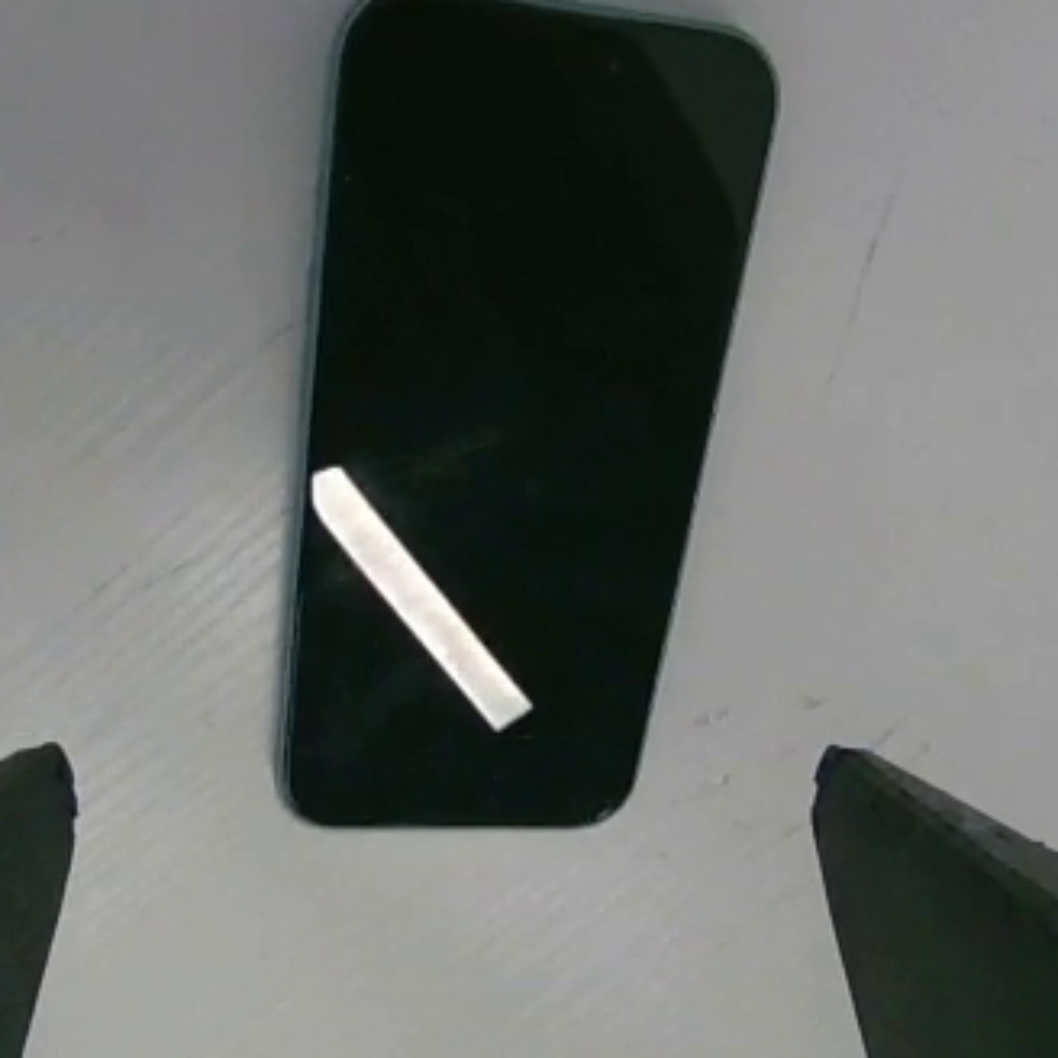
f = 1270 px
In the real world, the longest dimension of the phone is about 0.146 m.
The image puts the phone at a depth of 0.217 m.
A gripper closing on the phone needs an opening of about 0.071 m.
